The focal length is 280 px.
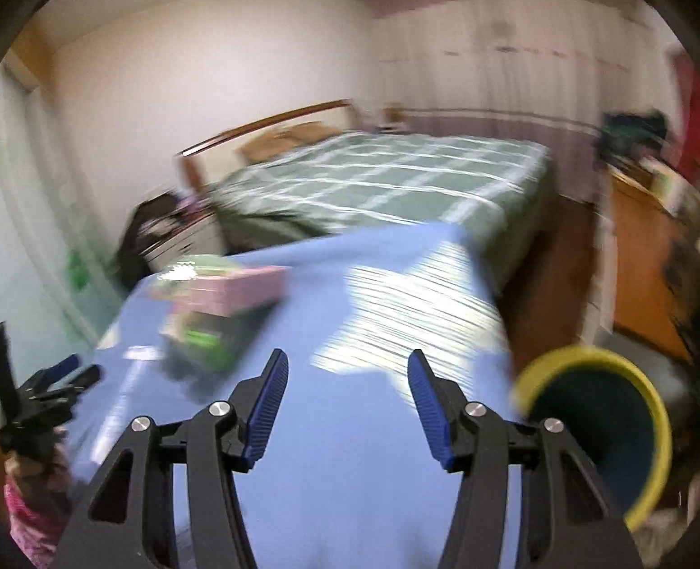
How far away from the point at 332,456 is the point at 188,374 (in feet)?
0.66

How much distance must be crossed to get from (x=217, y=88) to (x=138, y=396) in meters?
2.55

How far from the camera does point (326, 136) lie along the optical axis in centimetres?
229.1

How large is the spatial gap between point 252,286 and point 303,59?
2952mm

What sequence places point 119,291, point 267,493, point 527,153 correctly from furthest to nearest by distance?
point 119,291 → point 527,153 → point 267,493

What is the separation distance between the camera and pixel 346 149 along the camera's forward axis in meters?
2.02

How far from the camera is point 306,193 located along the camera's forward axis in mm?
1275

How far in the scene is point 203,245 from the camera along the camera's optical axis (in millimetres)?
1849

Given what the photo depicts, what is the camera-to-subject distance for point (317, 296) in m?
0.34

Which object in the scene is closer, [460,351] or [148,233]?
[460,351]

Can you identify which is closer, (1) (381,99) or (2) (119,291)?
(2) (119,291)

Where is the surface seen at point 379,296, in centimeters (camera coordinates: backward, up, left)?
(-30.8, -1.4, -3.3)

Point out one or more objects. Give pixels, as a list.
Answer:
- yellow-rimmed bin (593, 387)

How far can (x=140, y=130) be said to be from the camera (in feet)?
4.90

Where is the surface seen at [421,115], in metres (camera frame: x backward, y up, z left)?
(-2.697, 1.952, -0.829)

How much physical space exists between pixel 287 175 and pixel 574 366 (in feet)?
6.04

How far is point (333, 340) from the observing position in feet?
0.91

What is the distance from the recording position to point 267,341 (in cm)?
29.3
